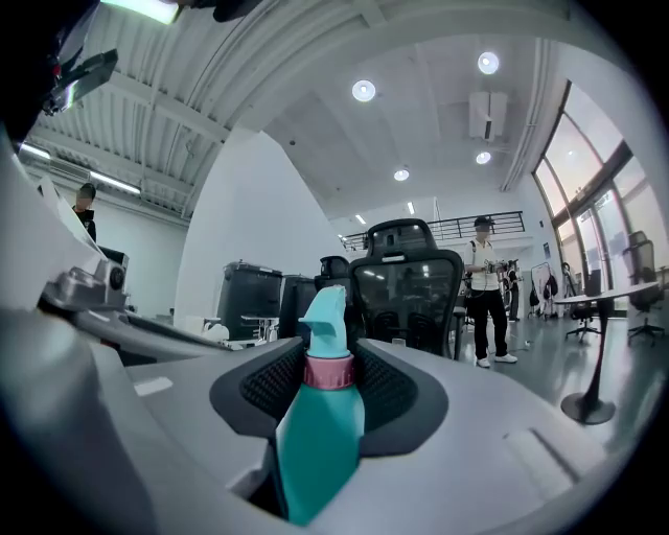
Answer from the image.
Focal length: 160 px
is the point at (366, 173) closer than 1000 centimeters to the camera Yes
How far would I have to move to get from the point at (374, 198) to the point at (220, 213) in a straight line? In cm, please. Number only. 663.7
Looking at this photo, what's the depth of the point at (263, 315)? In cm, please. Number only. 144.0
